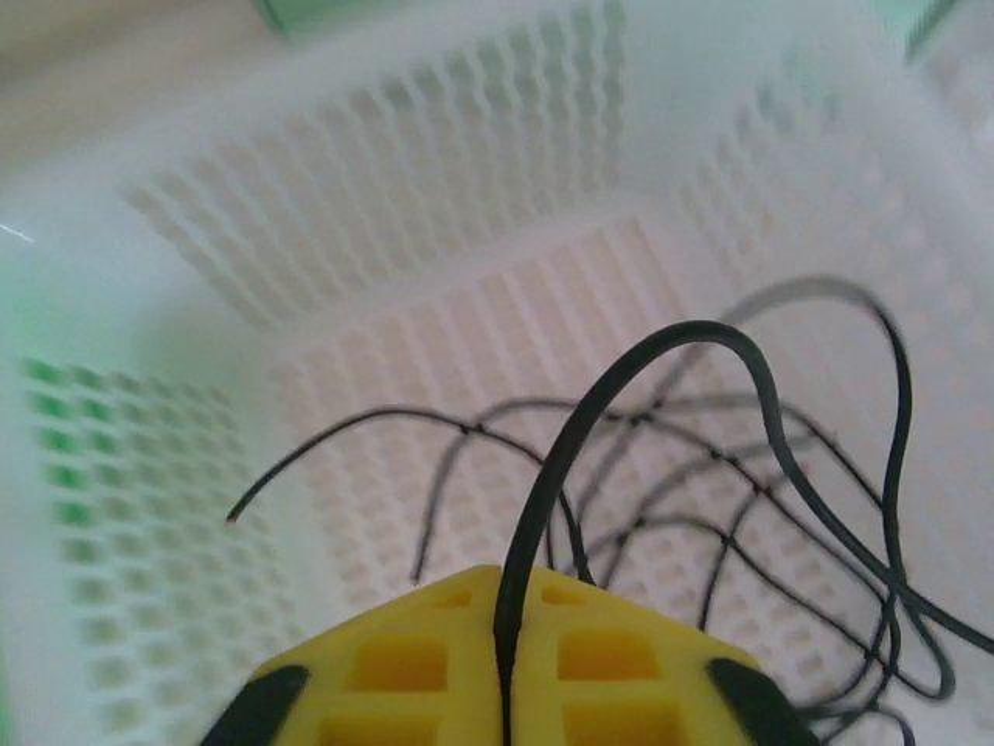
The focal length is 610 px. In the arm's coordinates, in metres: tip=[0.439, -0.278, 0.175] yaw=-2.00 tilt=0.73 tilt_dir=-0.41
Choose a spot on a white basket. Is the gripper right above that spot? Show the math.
White basket: at (389, 171)
Going straight down, the gripper lands at: (517, 571)
Gap right in the picture ≈ -0.040 m
Gap up in the picture ≈ 0.131 m
Picture right, in the arm's axes = (cos(yaw), sin(yaw)) = (cos(-2.00), sin(-2.00)) = (-0.416, -0.909)
Picture up, in the arm's axes = (-sin(yaw), cos(yaw)) = (0.909, -0.416)
Move = gap right * picture right + gap up * picture up = -0.040 * (-0.416, -0.909) + 0.131 * (0.909, -0.416) = (0.136, -0.018) m
New position = tip + move = (0.439, -0.278) + (0.136, -0.018) = (0.575, -0.296) m
Length of the move = sqrt(0.136^2 + (-0.018)^2) = 0.137 m
Lined up (within 0.02 m)? 0.137 >= 0.02, so no
